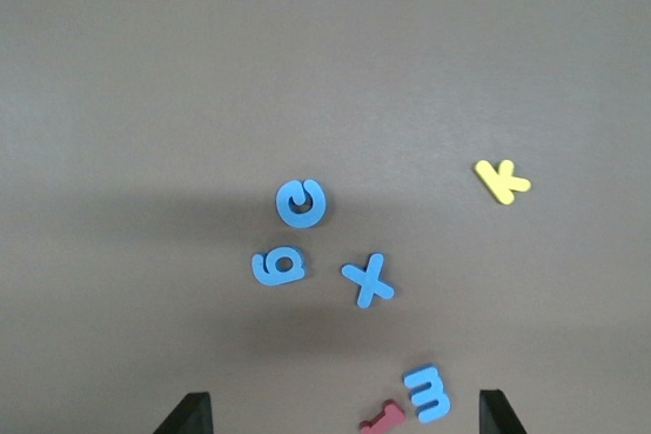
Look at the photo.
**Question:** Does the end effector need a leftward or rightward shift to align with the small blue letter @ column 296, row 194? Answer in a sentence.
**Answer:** To bring the tool in line with the small blue letter @ column 296, row 194, nudge it left.

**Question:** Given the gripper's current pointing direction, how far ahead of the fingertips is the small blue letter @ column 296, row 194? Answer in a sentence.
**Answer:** In the gripper's forward direction, the gap from the tips to the small blue letter @ column 296, row 194 measures 0.136 m.

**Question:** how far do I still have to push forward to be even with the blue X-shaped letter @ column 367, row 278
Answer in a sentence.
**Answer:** Looking down the gripper's axis, the fingertips are behind the blue X-shaped letter @ column 367, row 278 by 0.138 m.

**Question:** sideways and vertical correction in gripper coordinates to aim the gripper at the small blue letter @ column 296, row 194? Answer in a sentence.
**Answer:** To center the small blue letter @ column 296, row 194 on the tool axis, the gripper moves 0.039 m left and 0.069 m up.

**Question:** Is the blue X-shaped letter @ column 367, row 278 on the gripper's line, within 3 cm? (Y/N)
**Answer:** Y

